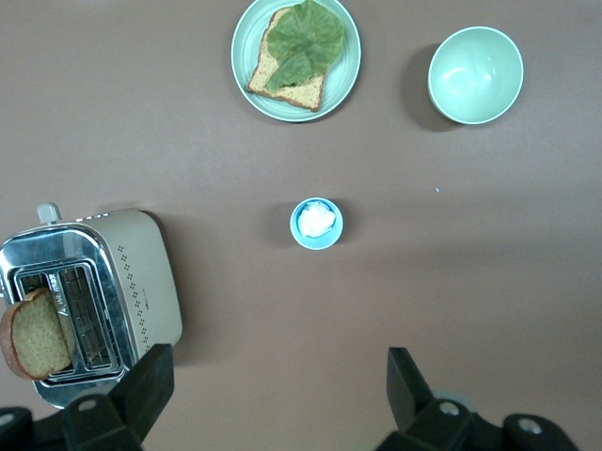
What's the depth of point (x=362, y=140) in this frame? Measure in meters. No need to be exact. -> 0.59 meters
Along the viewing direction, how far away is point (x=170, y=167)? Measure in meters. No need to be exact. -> 0.61 meters
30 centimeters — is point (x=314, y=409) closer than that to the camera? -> no
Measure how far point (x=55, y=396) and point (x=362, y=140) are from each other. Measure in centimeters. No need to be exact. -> 58 centimeters
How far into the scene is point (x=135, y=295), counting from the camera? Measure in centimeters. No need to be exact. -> 50 centimeters
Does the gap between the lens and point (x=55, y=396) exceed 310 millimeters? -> yes
